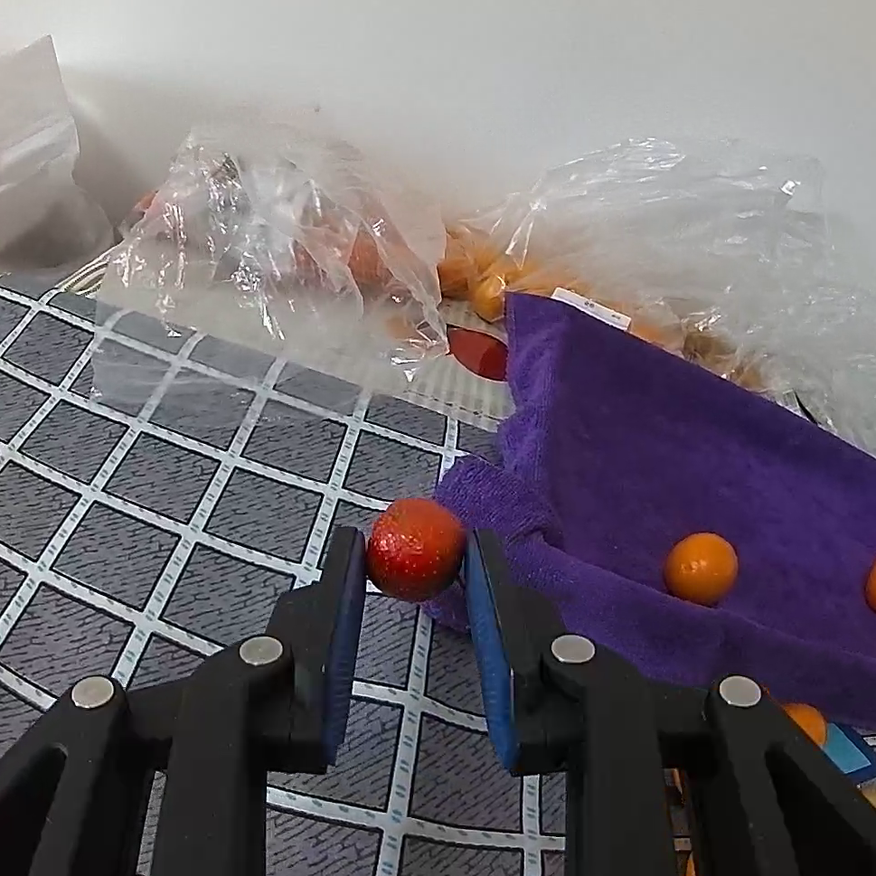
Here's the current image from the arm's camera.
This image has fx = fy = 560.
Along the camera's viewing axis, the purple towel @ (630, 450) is 28.6 centimetres out.
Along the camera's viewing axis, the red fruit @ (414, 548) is 10.8 centimetres out.
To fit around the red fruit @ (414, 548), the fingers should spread 2.0 centimetres.
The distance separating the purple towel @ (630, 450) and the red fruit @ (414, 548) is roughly 21.4 centimetres.
